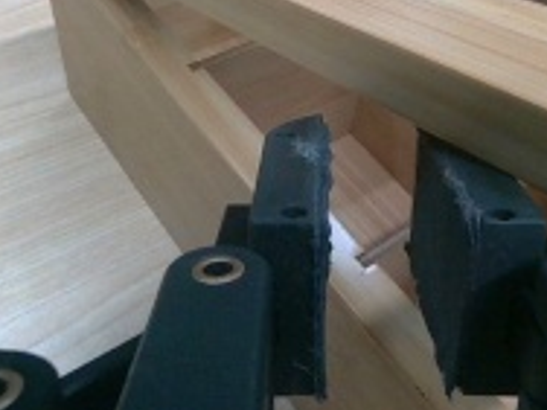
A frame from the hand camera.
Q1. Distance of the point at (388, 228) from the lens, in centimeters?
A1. approx. 22.2 centimeters

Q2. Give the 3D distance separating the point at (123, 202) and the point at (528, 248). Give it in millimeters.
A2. approx. 176 millimeters

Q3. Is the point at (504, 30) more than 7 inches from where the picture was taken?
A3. no

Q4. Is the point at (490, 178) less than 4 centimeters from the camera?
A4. no

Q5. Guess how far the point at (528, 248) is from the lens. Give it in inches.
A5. approx. 2.9 inches

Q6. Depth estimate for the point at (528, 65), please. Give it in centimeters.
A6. approx. 8.4 centimeters

